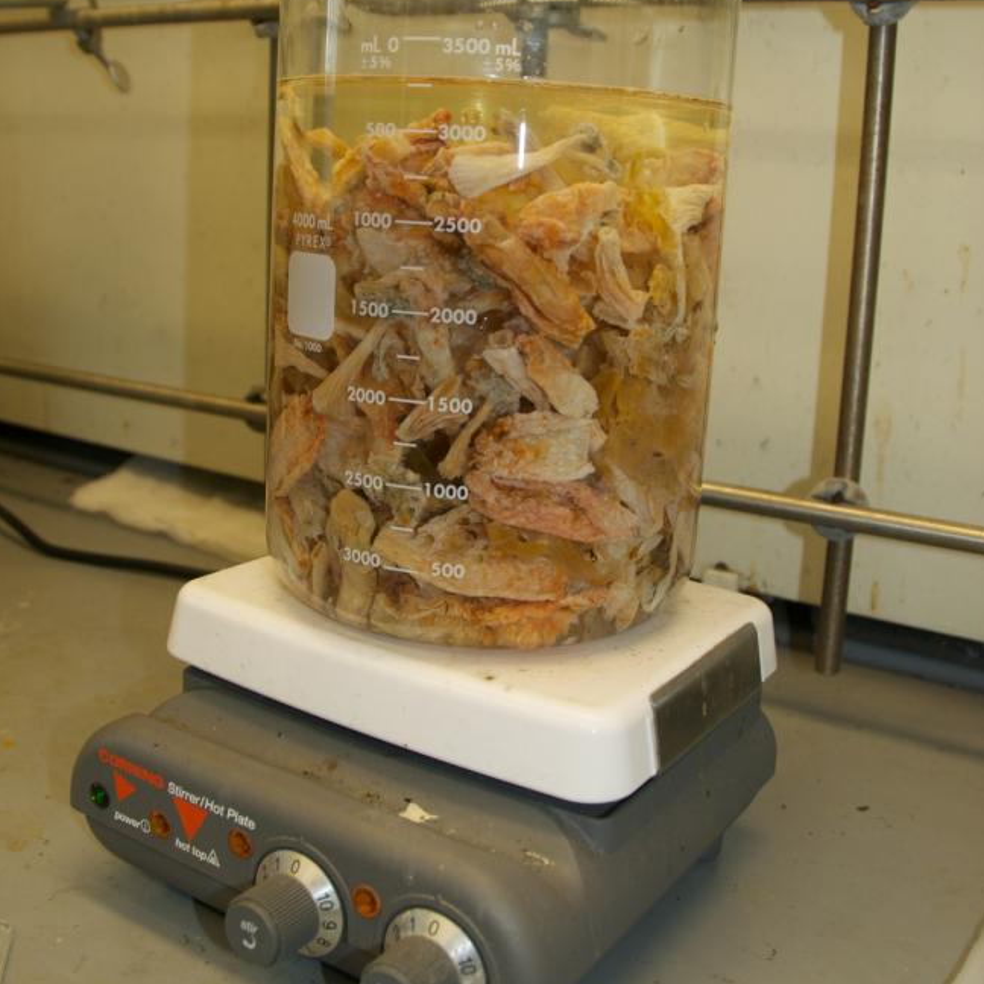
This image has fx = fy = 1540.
The camera sees the large pyrex beaker near <498, 223> at a depth of 445 millimetres.
The gray hot plate body is at a depth of 424 millimetres.
Along its longest axis, the white ceramic hot plate top measures 177 millimetres.
Relative to the camera, the white ceramic hot plate top sits at a depth of 444 millimetres.
